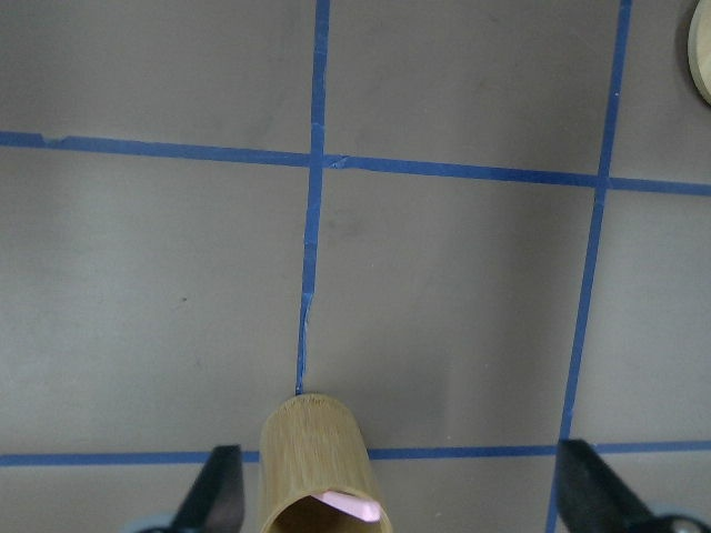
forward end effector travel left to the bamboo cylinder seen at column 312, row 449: 0.165 m
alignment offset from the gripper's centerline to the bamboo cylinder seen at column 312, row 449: 0.041 m left / 0.079 m down
